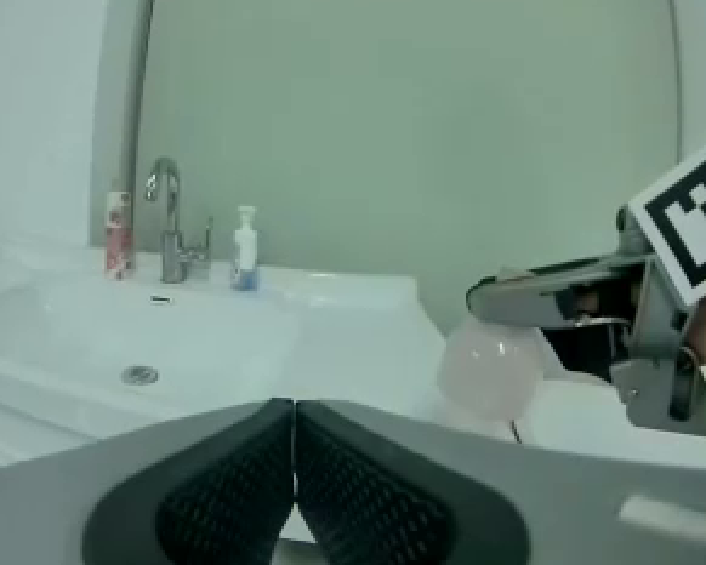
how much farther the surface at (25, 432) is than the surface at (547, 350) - 8.1 cm
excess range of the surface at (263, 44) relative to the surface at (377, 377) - 29.8 cm
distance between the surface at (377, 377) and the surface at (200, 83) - 82.8 cm
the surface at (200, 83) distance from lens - 80.3 cm
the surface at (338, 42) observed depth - 79.1 cm
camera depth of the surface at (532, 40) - 80.1 cm
